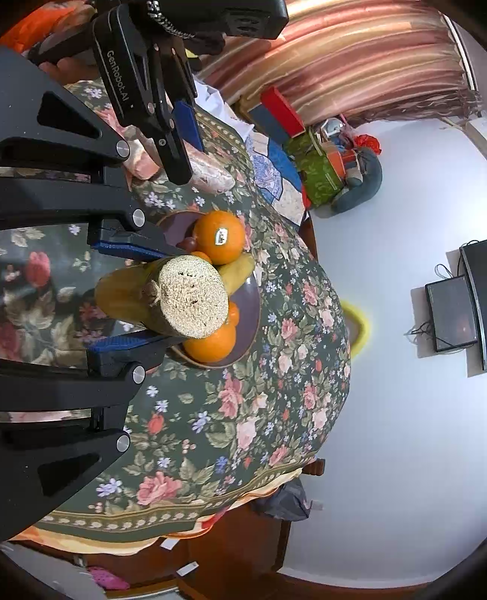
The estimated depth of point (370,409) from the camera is one hundred eight centimetres.
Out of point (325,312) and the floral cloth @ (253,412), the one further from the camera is point (325,312).
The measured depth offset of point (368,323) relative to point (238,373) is ninety-six centimetres.
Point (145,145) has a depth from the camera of fifteen centimetres.
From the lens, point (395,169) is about one hundred thirty-two centimetres away.
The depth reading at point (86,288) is seventeen centimetres.
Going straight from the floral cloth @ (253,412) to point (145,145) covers thirty-six centimetres.
